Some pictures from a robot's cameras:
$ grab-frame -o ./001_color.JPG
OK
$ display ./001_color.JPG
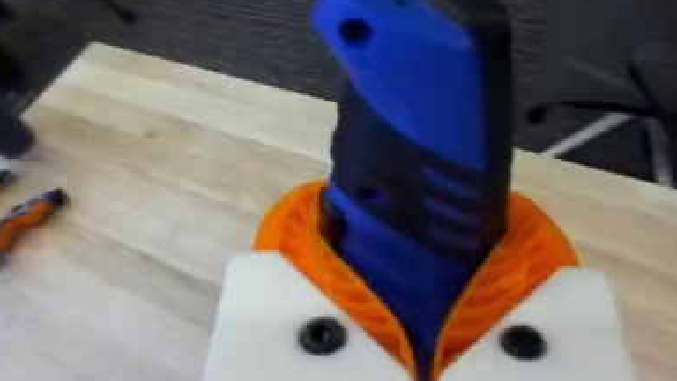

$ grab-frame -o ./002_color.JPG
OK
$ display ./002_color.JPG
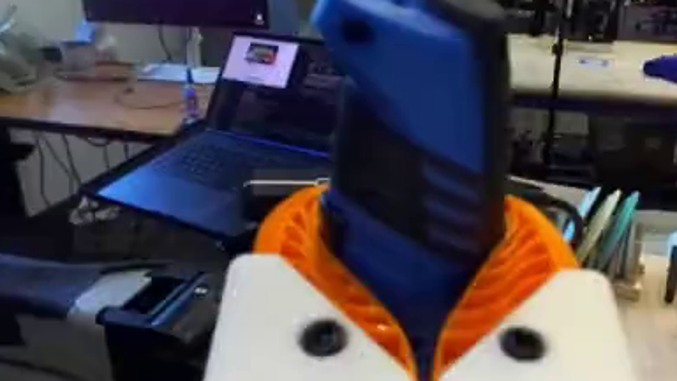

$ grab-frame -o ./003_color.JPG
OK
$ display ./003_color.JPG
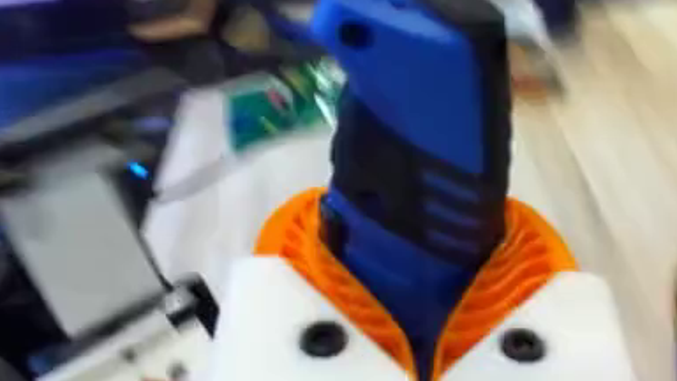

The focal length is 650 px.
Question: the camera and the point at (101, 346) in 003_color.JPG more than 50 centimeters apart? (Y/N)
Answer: N.

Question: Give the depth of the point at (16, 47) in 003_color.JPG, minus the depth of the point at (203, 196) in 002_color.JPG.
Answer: 17.3 centimeters.

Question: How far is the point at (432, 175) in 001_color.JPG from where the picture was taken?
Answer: 14.5 centimeters.

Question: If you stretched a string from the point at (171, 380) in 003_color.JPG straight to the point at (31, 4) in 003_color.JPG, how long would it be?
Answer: 101.0 centimeters.

